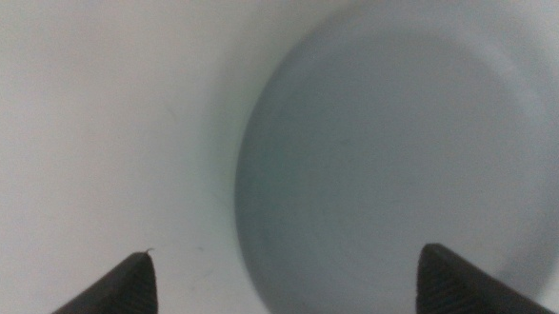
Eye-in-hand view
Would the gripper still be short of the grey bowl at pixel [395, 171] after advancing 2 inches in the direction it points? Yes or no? yes
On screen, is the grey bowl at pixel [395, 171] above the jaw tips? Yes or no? yes
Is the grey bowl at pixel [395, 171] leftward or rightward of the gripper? right
